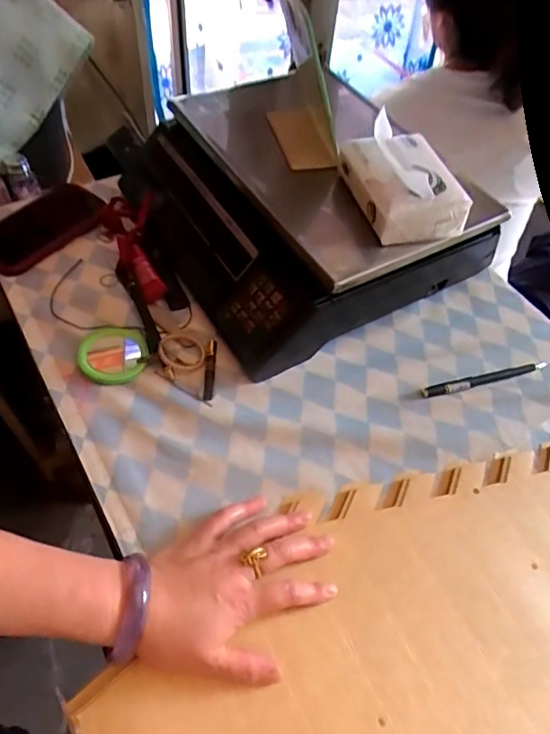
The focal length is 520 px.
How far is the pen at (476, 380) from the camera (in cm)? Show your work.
Edges: (421, 394), (547, 365)
Actual size across the line of sight ~ 13.3 cm
Size in the image = sqrt((547 - 421)**2 + (394 - 365)**2) = 129 px
Depth = focal length * actual size / size in the image = 520 * 13.3 / 129 = 53.6 cm
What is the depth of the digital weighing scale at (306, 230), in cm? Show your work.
Edges: (219, 335), (494, 200)
Actual size across the line of sight ~ 36.1 cm
Size in the image = sqrt((494 - 219)**2 + (335 - 200)**2) = 306 px
Depth = focal length * actual size / size in the image = 520 * 36.1 / 306 = 61.3 cm
